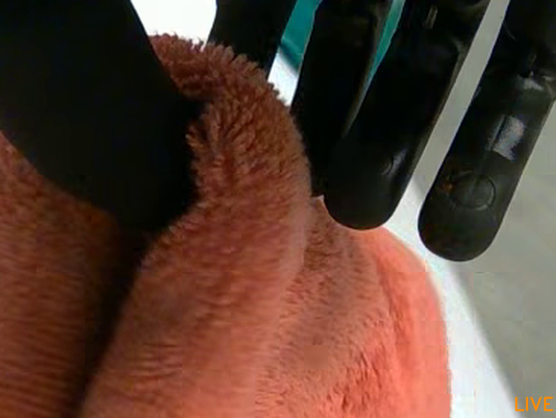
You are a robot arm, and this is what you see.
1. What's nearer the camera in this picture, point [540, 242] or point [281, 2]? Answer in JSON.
{"estimate": "point [281, 2]"}
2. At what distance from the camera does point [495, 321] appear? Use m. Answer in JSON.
{"estimate_m": 0.664}
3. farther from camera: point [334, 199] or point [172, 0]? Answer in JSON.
{"estimate": "point [172, 0]"}
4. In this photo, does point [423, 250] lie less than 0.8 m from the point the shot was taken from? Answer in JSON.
{"estimate": true}
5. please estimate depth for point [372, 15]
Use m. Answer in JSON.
{"estimate_m": 0.143}
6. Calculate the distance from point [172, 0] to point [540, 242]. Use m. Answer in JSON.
{"estimate_m": 0.462}
